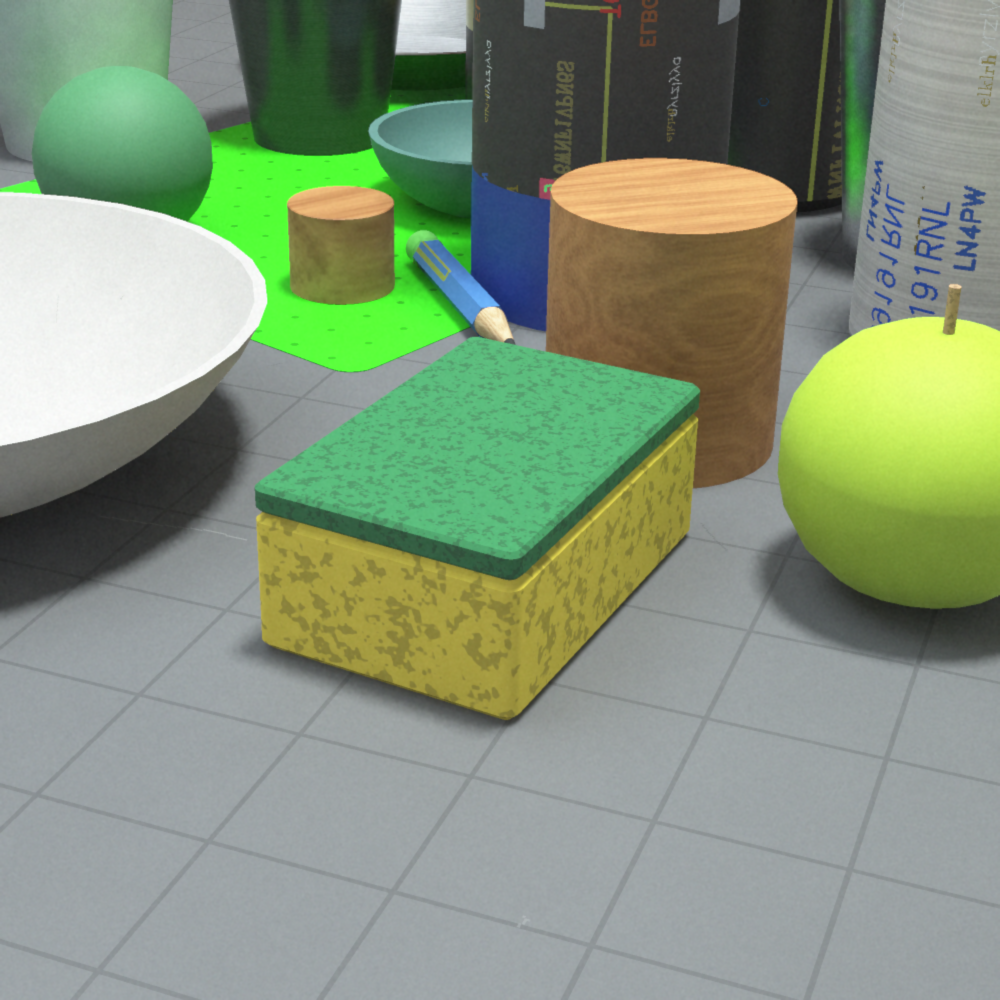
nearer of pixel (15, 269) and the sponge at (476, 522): the sponge at (476, 522)
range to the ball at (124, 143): 54.5 cm
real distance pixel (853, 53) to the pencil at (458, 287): 14.1 cm
